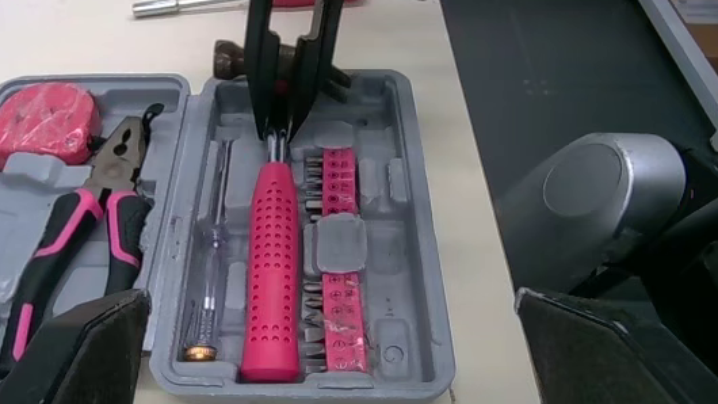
Confirm or deny: the pink-handled screwdriver is wider than 1 centimetre.
Options: Yes | No
Answer: Yes
